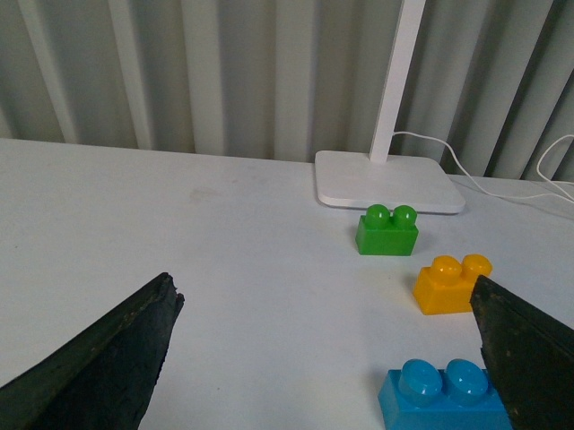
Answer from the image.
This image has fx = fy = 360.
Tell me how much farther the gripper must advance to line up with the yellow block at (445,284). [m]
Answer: 0.182
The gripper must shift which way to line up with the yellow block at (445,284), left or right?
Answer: right
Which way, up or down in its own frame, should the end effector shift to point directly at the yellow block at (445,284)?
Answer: down
